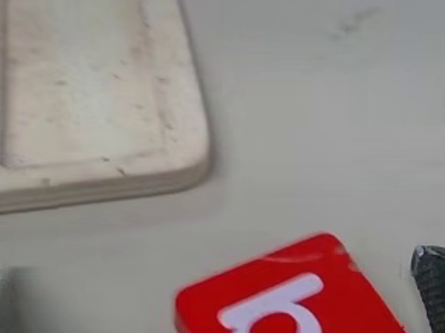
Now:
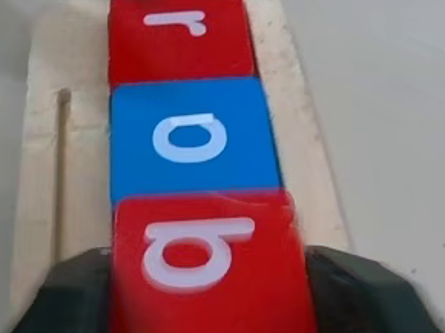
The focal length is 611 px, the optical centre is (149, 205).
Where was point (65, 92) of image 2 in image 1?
out of view
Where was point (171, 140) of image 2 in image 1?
out of view
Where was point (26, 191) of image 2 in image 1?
out of view
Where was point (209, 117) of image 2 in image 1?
out of view
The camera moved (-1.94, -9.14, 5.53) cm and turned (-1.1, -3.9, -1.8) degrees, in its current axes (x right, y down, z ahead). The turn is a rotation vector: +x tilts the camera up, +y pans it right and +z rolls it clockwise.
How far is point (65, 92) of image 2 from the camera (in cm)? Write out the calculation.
Same point in image 1: out of view, so can't triangulate
Estimated depth ~ 13.5 cm
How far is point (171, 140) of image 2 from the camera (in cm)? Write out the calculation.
Same point in image 1: out of view, so can't triangulate
Estimated depth ~ 11.8 cm
